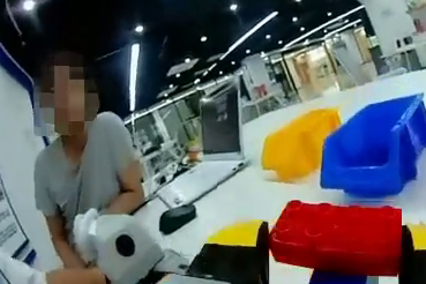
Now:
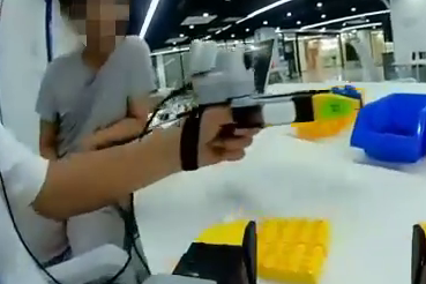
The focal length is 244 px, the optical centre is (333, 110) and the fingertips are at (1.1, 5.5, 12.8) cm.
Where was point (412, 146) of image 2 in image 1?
[391, 174]
